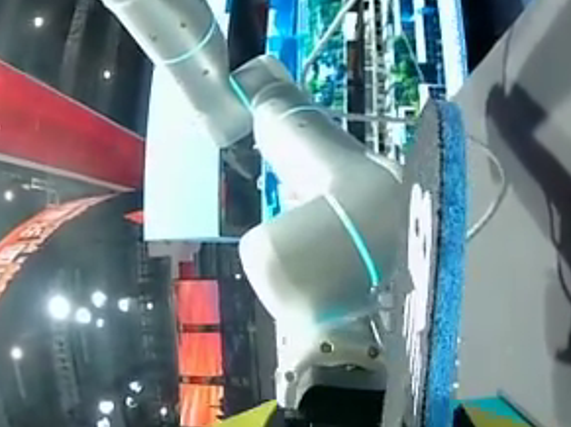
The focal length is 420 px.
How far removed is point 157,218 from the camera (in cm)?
237.0

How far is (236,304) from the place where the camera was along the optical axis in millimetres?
5722

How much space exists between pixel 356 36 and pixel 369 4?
261 millimetres

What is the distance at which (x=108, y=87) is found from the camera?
18.792ft

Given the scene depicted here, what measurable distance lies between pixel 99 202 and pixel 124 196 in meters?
0.545

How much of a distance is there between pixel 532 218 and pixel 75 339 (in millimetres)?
5653

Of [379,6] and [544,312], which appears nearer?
[544,312]

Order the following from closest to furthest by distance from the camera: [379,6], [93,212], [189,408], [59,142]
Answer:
[379,6]
[59,142]
[93,212]
[189,408]

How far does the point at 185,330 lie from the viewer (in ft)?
19.126

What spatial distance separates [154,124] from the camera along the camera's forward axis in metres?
2.386

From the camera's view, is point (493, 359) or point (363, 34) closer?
point (493, 359)

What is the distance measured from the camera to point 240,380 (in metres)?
5.634

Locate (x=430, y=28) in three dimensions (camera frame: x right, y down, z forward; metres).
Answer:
(0.849, -1.203, 2.343)

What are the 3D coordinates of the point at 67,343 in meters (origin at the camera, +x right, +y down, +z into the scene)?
(-2.946, 1.551, 4.726)

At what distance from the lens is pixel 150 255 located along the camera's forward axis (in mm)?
6032

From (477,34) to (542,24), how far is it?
8.028 ft

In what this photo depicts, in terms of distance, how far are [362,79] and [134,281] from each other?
488.2 cm

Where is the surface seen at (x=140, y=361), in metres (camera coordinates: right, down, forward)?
(-2.372, 2.191, 5.957)

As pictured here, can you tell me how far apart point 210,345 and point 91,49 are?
15.176 feet

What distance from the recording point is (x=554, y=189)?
1.428 ft

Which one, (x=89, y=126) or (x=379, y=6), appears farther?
(x=89, y=126)

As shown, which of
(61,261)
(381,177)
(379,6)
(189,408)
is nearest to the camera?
(381,177)

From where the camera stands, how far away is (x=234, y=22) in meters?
2.530
